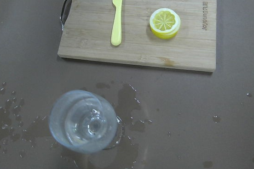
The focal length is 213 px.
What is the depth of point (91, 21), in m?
0.48
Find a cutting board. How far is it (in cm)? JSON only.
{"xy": [137, 15], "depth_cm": 47.0}
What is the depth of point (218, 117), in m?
0.40
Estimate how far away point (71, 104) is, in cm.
24.9
